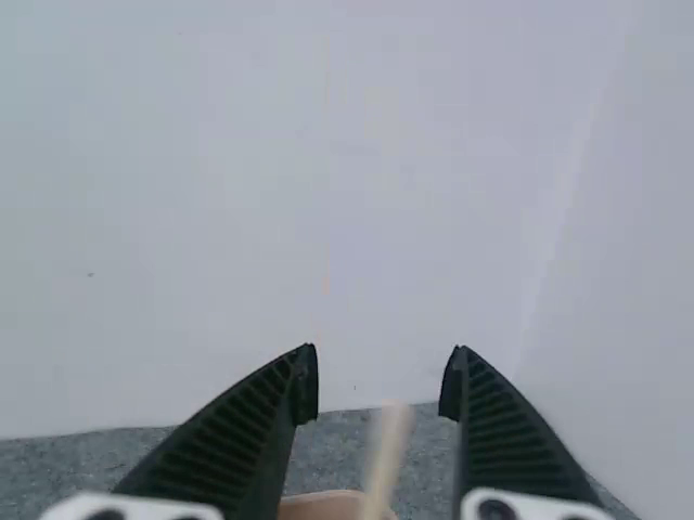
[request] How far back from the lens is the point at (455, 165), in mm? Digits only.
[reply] 409
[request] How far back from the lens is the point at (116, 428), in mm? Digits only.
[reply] 380
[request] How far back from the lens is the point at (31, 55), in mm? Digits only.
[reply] 283
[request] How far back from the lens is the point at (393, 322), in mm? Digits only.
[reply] 458
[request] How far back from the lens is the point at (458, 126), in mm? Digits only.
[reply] 394
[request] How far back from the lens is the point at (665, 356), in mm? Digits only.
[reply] 392
